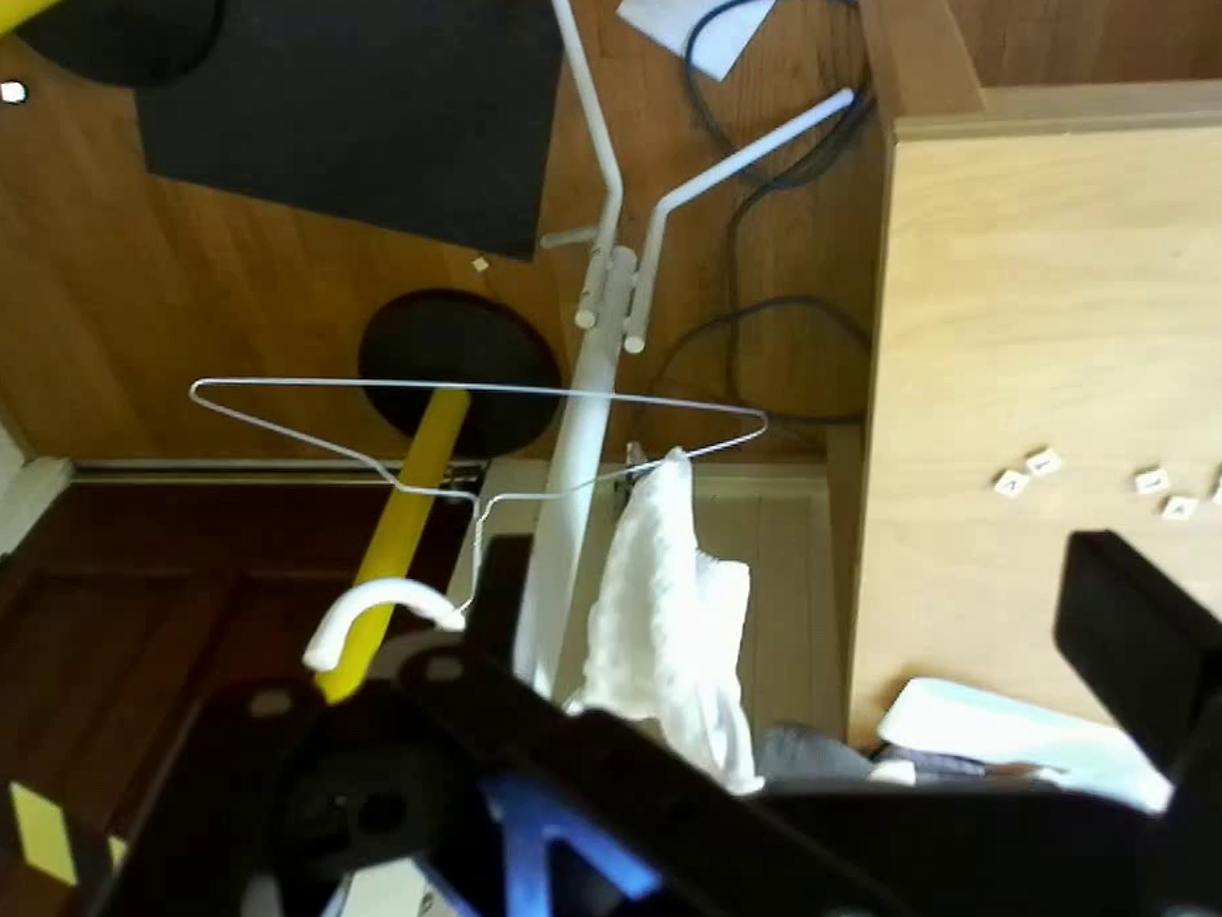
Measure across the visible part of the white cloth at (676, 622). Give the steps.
Real span ≈ 10.3 cm
Edge pixels: (589, 628), (744, 618)
Span in the image = √((744 - 589)² + (628 - 618)²) = 155 px
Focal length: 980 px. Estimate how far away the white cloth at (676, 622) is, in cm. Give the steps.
Depth = focal length · real span / span in the image = 980 · 10.3 / 155 = 65.1 cm
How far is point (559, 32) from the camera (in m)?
1.266
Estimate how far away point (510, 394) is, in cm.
166.0
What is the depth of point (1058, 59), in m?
1.208
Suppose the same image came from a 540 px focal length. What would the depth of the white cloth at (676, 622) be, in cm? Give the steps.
Depth = focal length · real span / span in the image = 540 · 10.3 / 155 = 35.9 cm
